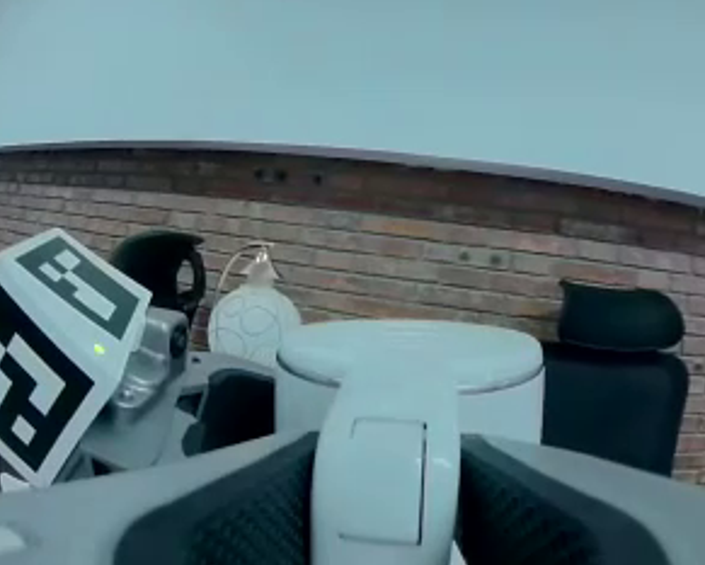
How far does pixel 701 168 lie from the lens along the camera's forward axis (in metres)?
0.671

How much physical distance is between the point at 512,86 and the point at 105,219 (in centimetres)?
133.8

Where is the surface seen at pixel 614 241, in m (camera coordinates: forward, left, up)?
(0.765, -0.641, 0.097)

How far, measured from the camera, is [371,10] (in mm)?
840

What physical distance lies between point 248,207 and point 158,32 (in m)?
0.692

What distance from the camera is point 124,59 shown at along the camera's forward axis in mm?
1045

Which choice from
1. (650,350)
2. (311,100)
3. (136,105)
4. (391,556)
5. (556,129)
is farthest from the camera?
(136,105)

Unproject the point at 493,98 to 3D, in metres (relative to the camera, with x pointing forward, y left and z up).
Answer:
(0.798, -0.339, 0.456)

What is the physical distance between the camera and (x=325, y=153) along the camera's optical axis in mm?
912

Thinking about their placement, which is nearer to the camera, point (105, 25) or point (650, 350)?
point (650, 350)

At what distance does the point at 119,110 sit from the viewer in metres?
1.061

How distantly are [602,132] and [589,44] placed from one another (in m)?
0.240

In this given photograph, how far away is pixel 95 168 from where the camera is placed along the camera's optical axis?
1.168 metres

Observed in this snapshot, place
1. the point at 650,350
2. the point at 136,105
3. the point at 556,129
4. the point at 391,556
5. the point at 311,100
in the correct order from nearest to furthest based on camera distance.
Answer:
the point at 391,556 < the point at 650,350 < the point at 556,129 < the point at 311,100 < the point at 136,105

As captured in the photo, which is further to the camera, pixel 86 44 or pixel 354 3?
pixel 86 44

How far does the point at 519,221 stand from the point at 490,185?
11.5cm

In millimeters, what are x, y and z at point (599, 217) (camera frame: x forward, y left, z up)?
(768, -602, 157)

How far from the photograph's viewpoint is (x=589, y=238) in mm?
783

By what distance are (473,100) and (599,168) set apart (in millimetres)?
357

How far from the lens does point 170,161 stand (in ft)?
3.519

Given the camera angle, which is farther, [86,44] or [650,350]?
[86,44]

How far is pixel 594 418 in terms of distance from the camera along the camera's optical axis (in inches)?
26.14

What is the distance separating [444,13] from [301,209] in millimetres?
646
